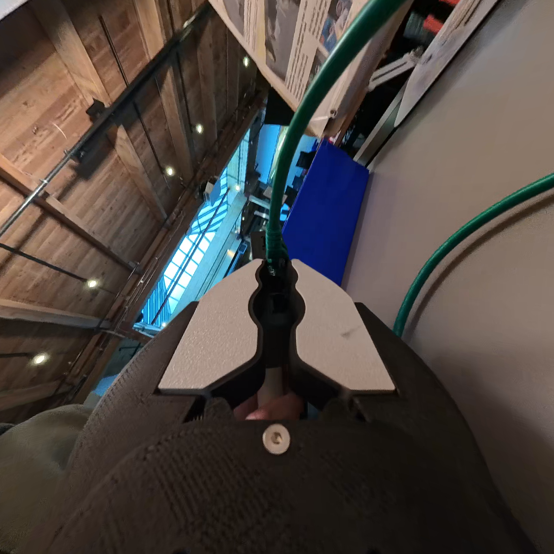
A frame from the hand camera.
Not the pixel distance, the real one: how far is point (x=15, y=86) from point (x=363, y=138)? 3.07 m
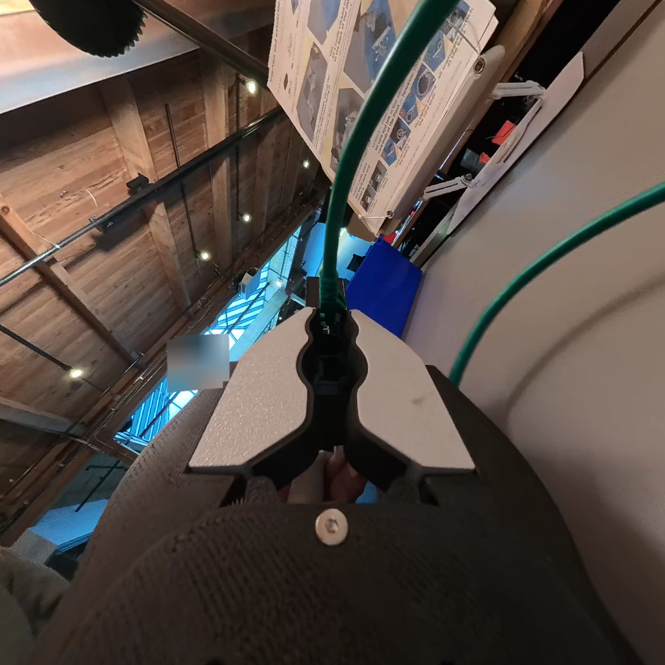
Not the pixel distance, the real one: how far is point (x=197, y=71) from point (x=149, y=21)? 2.13 m
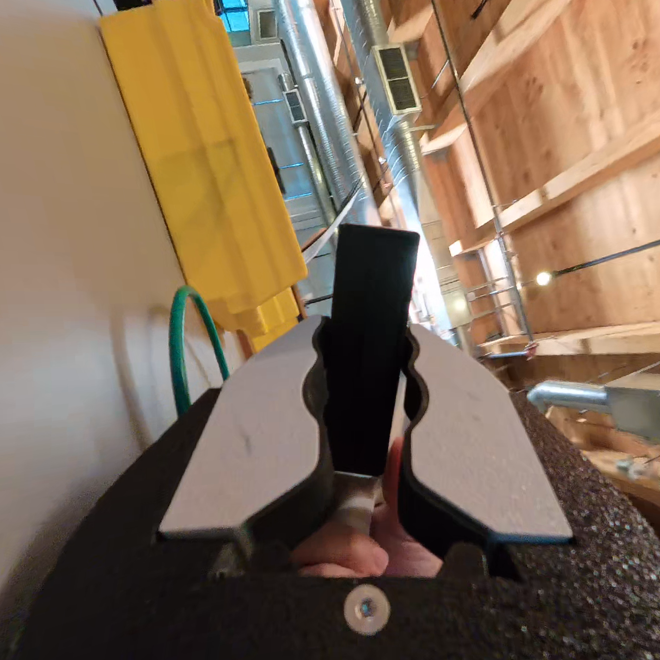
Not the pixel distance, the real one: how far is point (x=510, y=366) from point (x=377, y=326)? 4.79 m
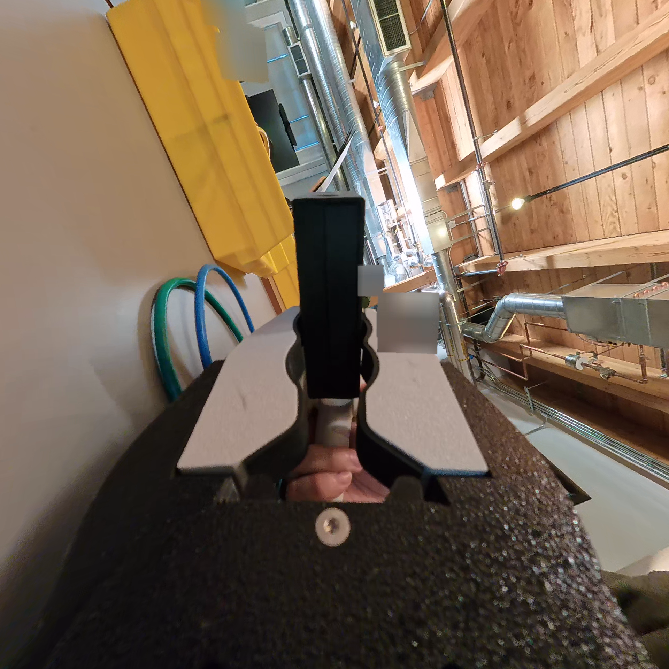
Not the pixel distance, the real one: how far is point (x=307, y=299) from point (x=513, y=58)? 3.98 m
